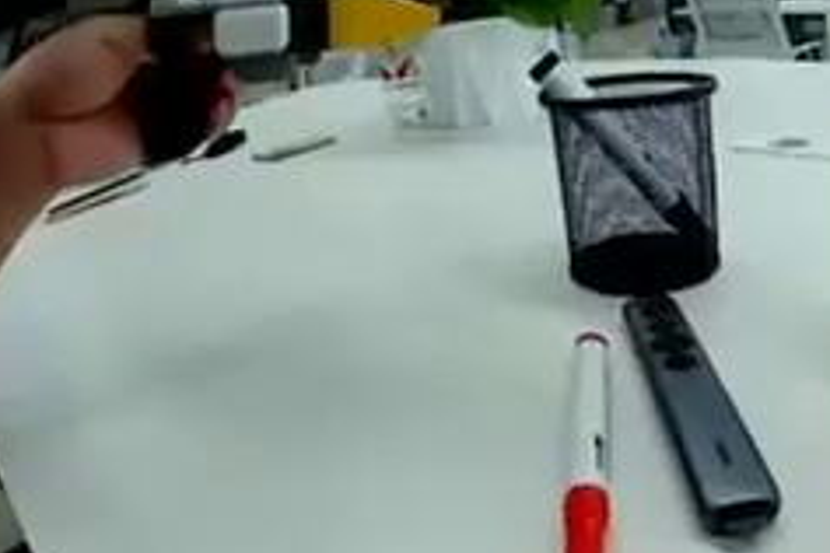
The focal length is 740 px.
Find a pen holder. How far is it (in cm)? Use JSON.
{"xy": [635, 162], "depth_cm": 32.9}
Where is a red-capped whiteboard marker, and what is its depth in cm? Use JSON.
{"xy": [590, 358], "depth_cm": 27.8}
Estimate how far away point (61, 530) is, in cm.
24.7
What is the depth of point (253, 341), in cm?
38.5
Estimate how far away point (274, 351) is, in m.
0.37
